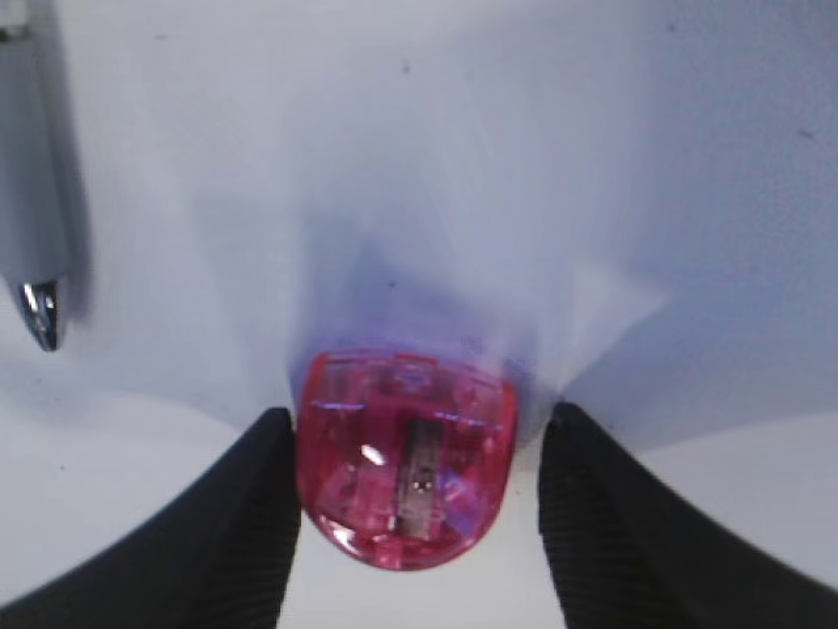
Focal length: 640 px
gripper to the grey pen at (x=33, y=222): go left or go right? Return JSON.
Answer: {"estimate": "left"}
